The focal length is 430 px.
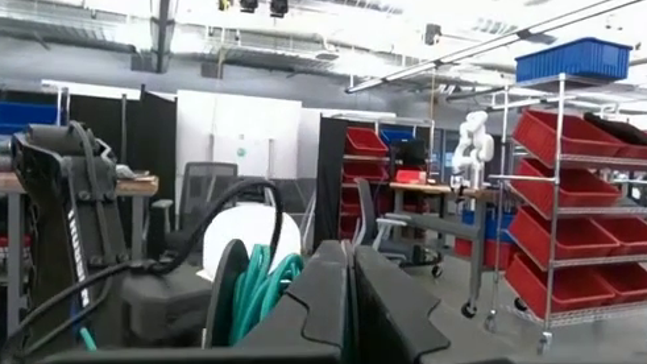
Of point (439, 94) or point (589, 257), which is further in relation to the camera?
point (439, 94)

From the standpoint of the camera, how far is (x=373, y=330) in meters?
0.080

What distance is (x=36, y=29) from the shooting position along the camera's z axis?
4.924 meters

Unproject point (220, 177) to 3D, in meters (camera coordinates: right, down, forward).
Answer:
(-0.941, -0.041, 3.861)

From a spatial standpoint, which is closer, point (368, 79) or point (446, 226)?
point (446, 226)

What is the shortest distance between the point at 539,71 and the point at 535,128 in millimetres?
379

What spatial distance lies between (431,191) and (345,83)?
2.721 m

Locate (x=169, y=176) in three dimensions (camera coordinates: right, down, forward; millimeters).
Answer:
(-1454, -55, 3957)

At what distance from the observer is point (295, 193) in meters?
5.249

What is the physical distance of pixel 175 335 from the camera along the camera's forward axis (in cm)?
28.9

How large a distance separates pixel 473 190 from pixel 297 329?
11.156ft

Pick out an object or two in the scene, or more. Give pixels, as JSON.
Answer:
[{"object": "teal-green cord", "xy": [268, 284]}]

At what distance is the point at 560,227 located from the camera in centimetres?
277.2

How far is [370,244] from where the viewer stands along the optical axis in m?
3.622

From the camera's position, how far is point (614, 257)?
2863mm

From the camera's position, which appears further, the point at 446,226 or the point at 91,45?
the point at 91,45

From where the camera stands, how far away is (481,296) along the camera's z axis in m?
3.399

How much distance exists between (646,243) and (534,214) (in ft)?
2.775
